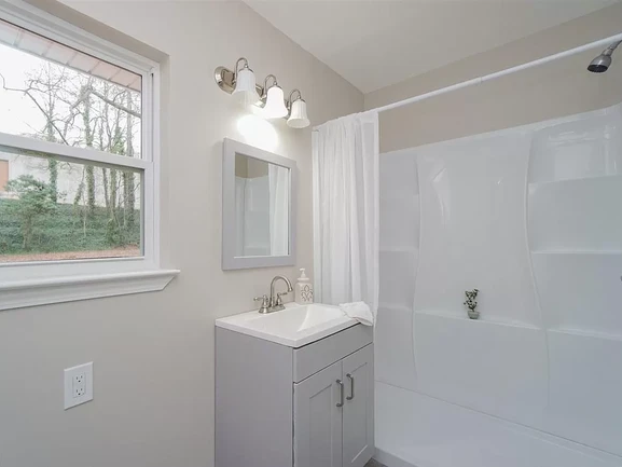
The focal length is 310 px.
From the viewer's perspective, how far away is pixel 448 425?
2.07m

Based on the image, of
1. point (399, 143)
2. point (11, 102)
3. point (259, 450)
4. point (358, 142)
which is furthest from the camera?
point (399, 143)

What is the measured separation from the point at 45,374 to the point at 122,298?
0.31 m

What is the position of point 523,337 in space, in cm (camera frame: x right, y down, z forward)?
(132, 64, 201)

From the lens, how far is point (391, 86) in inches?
106

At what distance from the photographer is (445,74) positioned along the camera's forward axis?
2.46m

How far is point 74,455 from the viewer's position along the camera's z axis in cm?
104

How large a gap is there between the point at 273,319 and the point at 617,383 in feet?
6.13

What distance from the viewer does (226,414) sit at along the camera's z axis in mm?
1416

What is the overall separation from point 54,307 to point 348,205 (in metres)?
1.46

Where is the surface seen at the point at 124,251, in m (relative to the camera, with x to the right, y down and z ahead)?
(-0.78, 0.08, 1.27)

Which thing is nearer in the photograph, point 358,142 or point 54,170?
point 54,170

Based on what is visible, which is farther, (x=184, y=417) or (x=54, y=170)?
(x=184, y=417)

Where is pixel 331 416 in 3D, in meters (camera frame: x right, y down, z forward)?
(0.09, 0.82, 1.41)

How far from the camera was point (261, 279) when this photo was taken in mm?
1774

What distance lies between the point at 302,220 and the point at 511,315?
1.48m

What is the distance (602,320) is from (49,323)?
2624 mm

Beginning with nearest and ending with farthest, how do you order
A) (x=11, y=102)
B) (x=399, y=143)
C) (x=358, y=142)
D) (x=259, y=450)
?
(x=11, y=102)
(x=259, y=450)
(x=358, y=142)
(x=399, y=143)

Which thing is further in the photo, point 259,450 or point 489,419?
point 489,419

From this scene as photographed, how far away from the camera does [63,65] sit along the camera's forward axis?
1135 mm

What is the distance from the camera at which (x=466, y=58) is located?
2366 millimetres

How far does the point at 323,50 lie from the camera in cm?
216

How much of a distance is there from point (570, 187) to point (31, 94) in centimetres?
265
